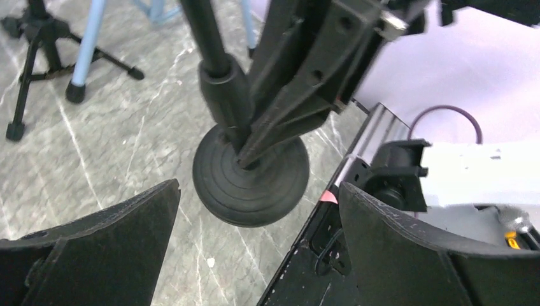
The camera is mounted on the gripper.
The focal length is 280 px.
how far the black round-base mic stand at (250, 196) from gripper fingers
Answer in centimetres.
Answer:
9.3
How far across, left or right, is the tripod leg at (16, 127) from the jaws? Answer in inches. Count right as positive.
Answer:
-10.2
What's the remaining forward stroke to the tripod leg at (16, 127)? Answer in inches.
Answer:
4.7
